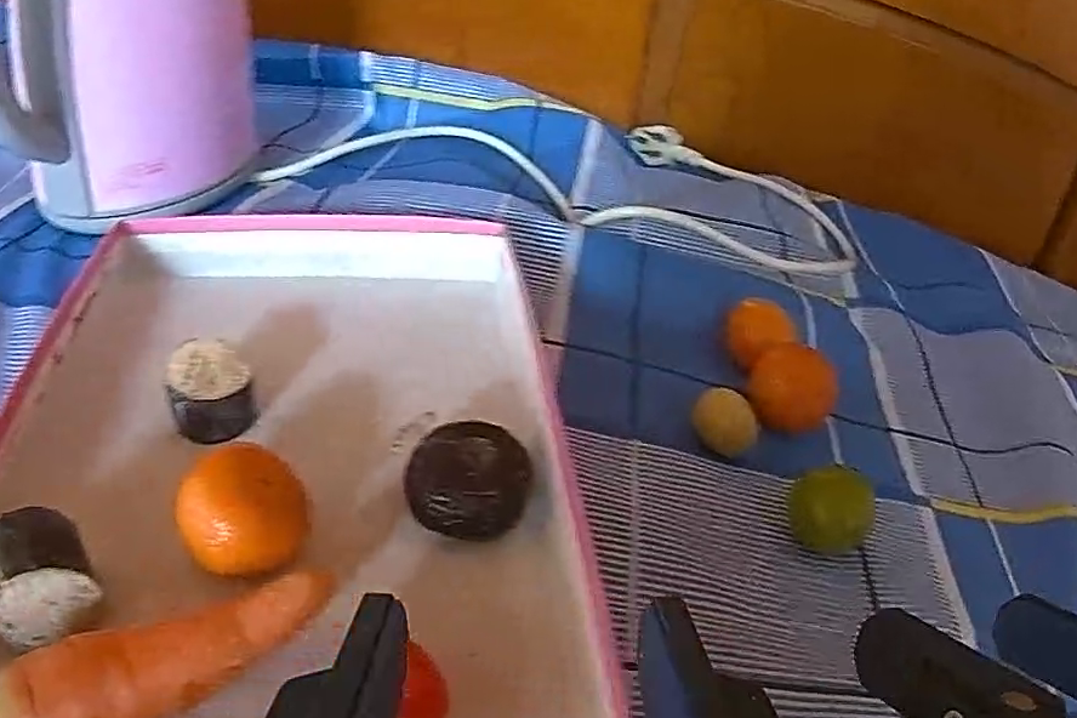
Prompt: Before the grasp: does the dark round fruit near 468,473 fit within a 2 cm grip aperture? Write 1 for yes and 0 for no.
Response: 0

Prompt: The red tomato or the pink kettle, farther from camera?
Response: pink kettle

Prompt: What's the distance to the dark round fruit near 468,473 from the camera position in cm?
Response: 22.7

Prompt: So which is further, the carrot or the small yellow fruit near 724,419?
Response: small yellow fruit

